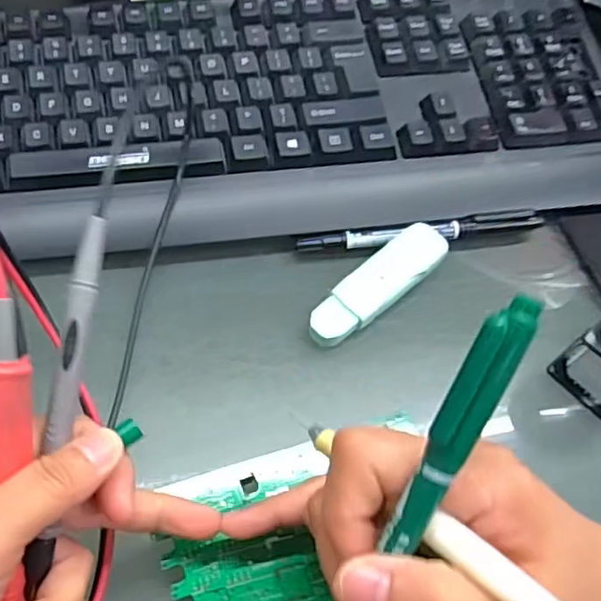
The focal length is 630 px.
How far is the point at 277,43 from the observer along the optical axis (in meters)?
0.397

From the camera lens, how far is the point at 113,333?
12.16 inches

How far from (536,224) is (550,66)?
0.101 m

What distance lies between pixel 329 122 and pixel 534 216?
0.129m

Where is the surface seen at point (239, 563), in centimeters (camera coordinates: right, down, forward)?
(-2.7, 11.0, 24.8)

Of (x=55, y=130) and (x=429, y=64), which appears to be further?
(x=429, y=64)

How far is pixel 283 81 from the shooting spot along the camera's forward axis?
384 millimetres

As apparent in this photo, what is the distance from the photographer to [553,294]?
37.7 cm

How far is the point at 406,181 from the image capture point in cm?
38.2

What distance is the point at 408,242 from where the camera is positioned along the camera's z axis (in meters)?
0.352

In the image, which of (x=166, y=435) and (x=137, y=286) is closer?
(x=166, y=435)

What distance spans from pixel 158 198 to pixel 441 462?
0.221m

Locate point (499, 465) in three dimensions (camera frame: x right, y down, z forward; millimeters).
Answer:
(56, 50, 193)

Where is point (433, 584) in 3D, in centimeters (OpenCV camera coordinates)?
(3.5, 7.8, 17.0)

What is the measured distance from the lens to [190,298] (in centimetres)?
33.5

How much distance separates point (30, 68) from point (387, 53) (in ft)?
0.677

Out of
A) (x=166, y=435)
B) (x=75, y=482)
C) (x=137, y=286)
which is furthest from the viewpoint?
(x=137, y=286)

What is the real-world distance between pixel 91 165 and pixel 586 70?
0.306m

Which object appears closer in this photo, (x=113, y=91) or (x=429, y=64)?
(x=113, y=91)

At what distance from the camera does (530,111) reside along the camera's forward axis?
0.410 metres

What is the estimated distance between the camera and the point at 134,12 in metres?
0.388

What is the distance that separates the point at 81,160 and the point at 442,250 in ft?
0.642

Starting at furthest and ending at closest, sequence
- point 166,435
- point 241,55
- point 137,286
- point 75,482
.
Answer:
point 241,55 > point 137,286 > point 166,435 > point 75,482
